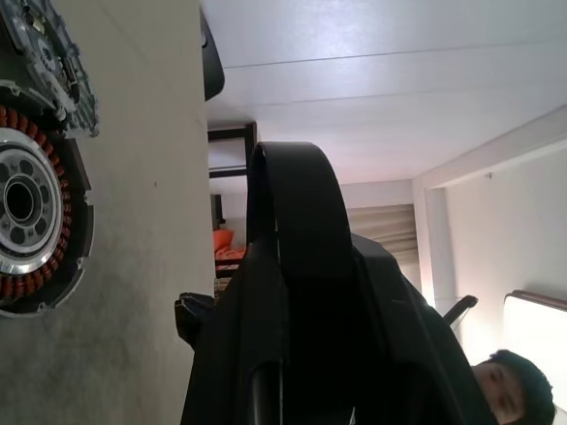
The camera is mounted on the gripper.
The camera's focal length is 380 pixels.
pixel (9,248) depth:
142 millimeters
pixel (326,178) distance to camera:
91 millimeters
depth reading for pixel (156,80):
412 millimeters
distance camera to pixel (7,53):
175 millimeters
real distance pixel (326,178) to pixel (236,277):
33 millimeters
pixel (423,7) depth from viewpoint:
976 millimeters
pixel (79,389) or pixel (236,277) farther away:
Pixel (79,389)
